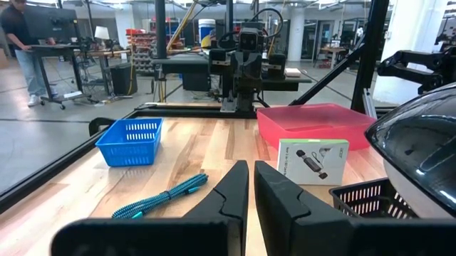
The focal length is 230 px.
Which way along the image's horizontal axis does the blue basket at x=127, y=144 need to go to meet the pink bin at x=318, y=121? Reply with left or right. Answer in JSON.

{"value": "right"}

The camera is staying still. Which way should the box at x=312, y=157 move so it's centred from side to side in the photo? Answer in JSON.

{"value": "left"}

Is the box at x=312, y=157 broader than 20 cm? Answer in JSON.

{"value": false}

Relative to where the pink bin at x=318, y=121 is, is the box at x=312, y=157 farther from the lens or closer to it? Answer in JSON.

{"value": "closer"}

